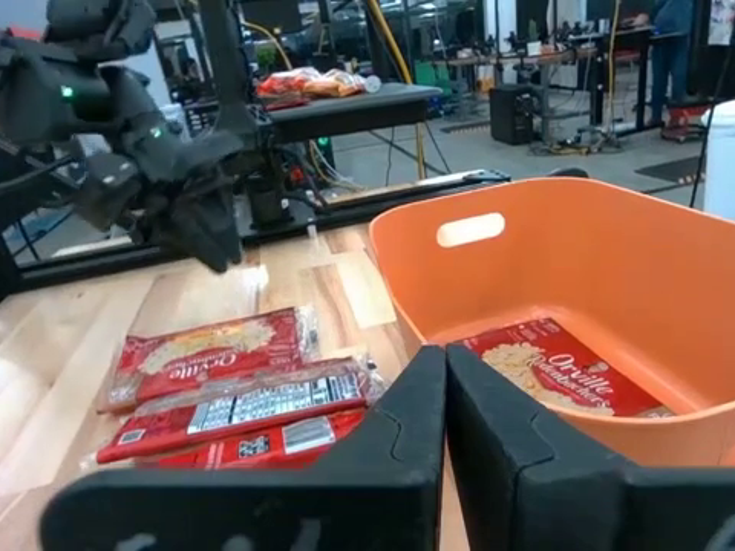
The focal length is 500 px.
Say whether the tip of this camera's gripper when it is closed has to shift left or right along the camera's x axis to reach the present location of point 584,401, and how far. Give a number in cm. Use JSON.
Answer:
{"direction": "right", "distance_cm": 12.3}

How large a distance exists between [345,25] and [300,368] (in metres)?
3.030

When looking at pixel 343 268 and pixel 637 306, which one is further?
pixel 343 268

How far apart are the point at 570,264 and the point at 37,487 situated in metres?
0.422

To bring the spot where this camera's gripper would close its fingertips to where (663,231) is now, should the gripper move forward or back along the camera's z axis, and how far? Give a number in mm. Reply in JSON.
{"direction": "forward", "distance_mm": 198}

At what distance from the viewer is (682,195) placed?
241.0 cm

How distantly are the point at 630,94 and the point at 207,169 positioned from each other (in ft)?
12.706

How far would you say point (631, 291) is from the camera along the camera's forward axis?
1.130 ft

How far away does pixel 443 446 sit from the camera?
0.220ft

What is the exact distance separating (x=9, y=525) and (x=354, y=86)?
37.00 inches

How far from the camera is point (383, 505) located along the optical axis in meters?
0.035

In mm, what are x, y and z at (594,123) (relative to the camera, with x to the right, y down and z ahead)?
(1627, -1090, 3440)

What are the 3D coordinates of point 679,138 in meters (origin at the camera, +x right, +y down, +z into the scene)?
(2.138, -0.941, 3.251)

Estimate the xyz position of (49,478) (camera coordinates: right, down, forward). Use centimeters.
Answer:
(-21.8, 14.0, 35.3)

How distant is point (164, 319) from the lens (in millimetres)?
550

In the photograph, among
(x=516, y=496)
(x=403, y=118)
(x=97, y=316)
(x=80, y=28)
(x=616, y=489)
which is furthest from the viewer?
(x=403, y=118)

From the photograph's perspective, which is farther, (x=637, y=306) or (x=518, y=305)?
(x=518, y=305)

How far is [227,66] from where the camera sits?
0.594 m

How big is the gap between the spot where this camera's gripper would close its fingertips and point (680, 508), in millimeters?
74

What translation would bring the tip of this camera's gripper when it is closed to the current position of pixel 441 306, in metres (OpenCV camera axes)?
(0.045, 0.007, 0.308)

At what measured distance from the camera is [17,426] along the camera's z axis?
0.417 meters

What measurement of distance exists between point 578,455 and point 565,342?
0.345 m

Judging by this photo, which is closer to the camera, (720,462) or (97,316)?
(720,462)

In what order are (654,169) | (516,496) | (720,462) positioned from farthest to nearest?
(654,169) → (720,462) → (516,496)

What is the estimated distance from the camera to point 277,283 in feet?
1.924

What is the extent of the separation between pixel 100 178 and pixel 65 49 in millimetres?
109

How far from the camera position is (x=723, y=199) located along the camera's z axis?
1767 millimetres
